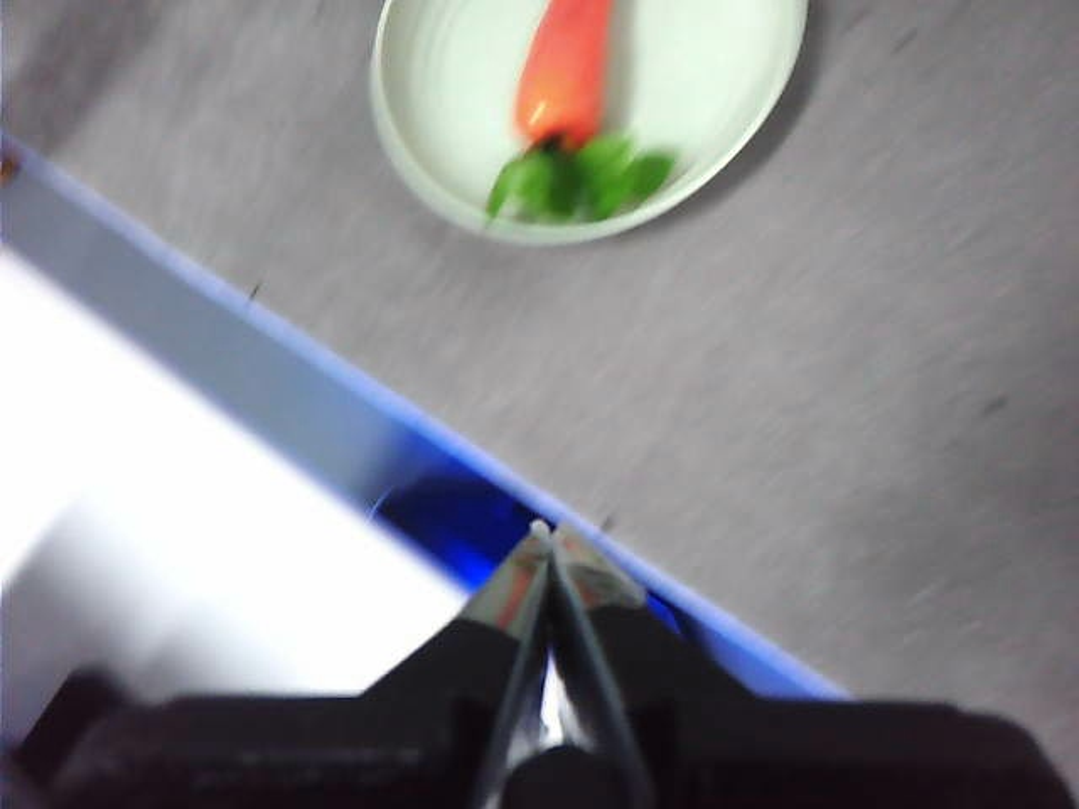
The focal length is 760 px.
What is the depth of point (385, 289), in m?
0.38
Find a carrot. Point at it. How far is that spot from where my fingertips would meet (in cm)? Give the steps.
Where the fingertips would meet: at (552, 548), depth ~ 13.4 cm
Carrot: at (560, 91), depth ~ 33.7 cm
Ahead = object depth - fingertip depth = 33.7 - 13.4 = 20.3 cm
Right of the fingertips ~ 0.3 cm
Down from the fingertips ~ -16.3 cm
Straight-line distance = sqrt(ahead**2 + right**2 + down**2) = sqrt(20.3**2 + 0.3**2 + (-16.3)**2) = 26.0 cm
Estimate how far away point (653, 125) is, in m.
0.36
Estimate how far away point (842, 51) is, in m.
0.35
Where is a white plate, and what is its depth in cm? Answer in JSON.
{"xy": [698, 71], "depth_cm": 36.1}
